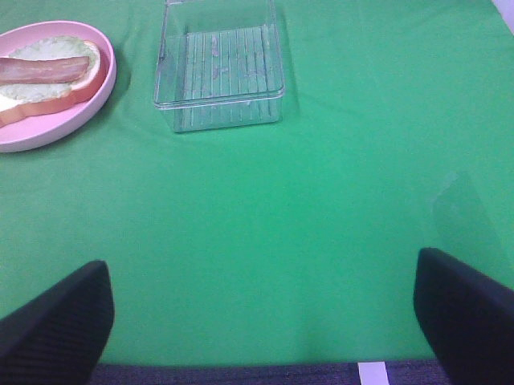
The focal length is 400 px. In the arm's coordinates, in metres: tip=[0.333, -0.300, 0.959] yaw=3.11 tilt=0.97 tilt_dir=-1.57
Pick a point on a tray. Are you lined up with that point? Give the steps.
Tray: pixel (221, 75)
Spot straight below the gripper: below the image
Error right in the image ≈ -0.044 m
Error up in the image ≈ 0.329 m
Image right, in the arm's axes = (cos(yaw), sin(yaw)) = (cos(3.11), sin(3.11)) = (-1.000, 0.032)
Image up, in the arm's axes = (-sin(yaw), cos(yaw)) = (-0.032, -1.000)
Move = error right × image right + error up × image up = -0.044 × (-1.000, 0.032) + 0.329 × (-0.032, -1.000) = (0.033, -0.330) m
New position = tip + move = (0.333, -0.300) + (0.033, -0.330) = (0.366, -0.630) m
Length of the move = √(0.033² + (-0.330)²) = 0.332 m
Lined up (within 0.02 m)? 0.332 ≥ 0.02, so no
